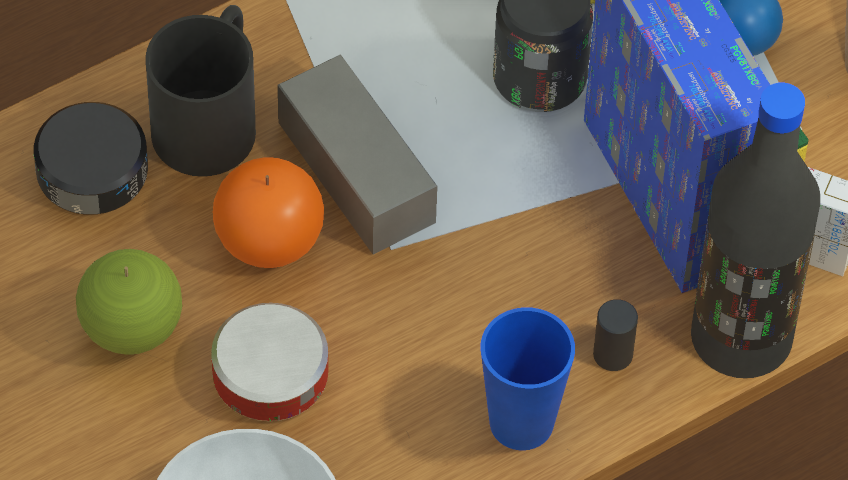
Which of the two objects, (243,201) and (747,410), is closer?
(243,201)

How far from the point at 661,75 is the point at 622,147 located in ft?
0.502

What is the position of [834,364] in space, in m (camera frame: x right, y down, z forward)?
(0.384, 0.117, 3.468)

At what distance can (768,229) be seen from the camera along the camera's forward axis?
256.4 centimetres

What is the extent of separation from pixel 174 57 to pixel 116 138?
7.7cm

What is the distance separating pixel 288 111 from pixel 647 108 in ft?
0.945

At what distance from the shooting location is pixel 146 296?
105.31 inches

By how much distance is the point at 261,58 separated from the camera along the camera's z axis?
2874 mm

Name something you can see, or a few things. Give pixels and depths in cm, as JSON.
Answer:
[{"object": "cylinder", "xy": [615, 335], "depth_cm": 268.3}, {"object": "ball", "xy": [756, 22], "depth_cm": 283.9}]

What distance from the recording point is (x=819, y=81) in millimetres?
2872

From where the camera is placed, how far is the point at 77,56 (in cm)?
364.4

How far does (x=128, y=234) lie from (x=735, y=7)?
49.6 cm

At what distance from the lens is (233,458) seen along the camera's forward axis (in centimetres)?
265.8

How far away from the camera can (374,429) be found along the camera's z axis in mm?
2695

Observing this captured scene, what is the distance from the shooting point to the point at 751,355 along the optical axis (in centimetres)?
269.8

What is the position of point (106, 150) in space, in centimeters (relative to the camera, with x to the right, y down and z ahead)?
(-23.8, -6.7, 278.2)

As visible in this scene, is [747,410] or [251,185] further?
[747,410]

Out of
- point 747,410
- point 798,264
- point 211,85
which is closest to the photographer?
point 798,264
